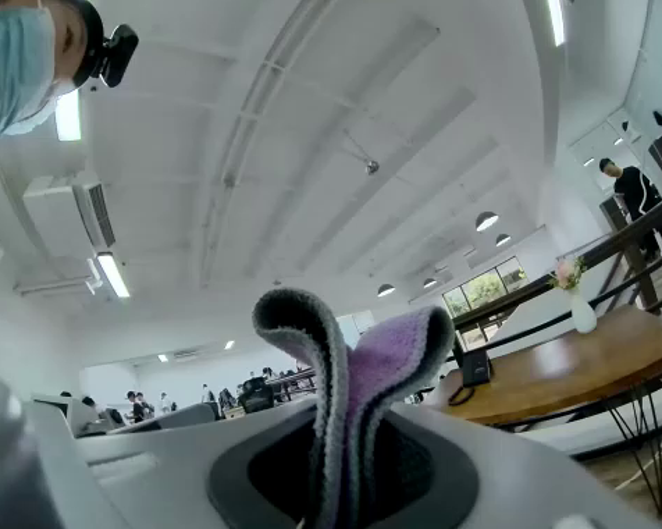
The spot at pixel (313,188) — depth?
~4101 mm

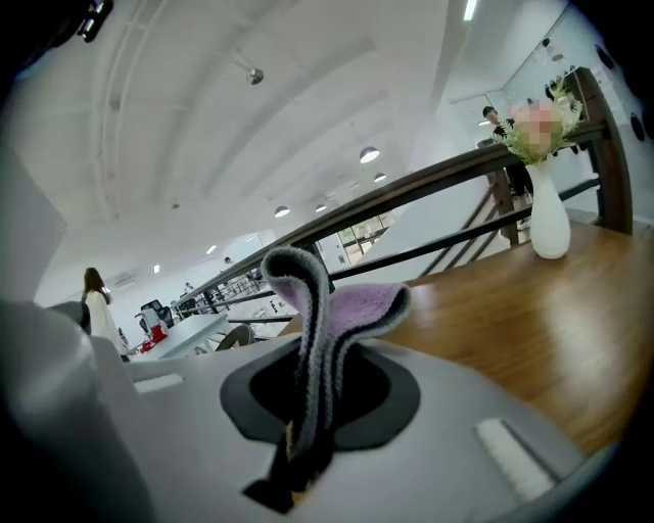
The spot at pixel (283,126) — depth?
~3201 mm

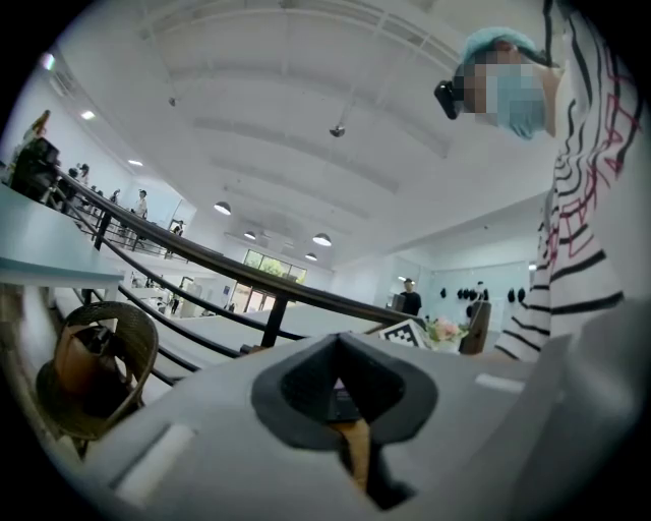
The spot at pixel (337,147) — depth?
~3113 mm

